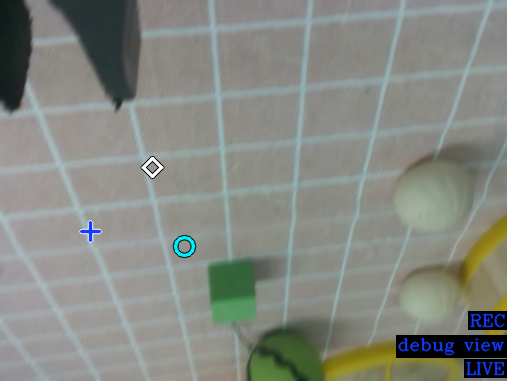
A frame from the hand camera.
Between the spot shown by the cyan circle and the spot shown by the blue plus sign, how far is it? ~7.0 cm
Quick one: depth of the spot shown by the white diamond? ~30.1 cm
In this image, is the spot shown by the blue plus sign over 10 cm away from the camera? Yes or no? yes
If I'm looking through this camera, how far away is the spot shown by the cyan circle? ~36.5 cm
